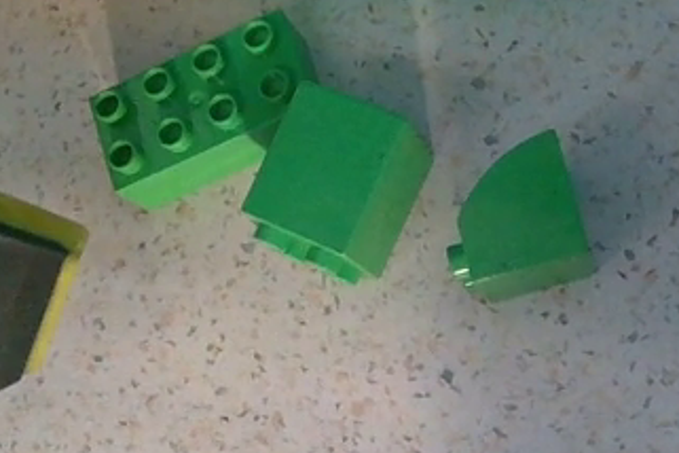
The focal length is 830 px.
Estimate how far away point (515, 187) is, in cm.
19.9
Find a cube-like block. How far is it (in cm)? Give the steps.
Position in the image: (335, 183)
Opposite edges: (303, 259), (373, 105)
Size in the image = √((373 - 303)² + (259 - 105)²) = 169 px
Actual size ≈ 4.3 cm
Depth = focal length × actual size / size in the image = 830 × 4.3 / 169 = 21.1 cm
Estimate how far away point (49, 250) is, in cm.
17.8
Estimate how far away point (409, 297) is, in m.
0.234
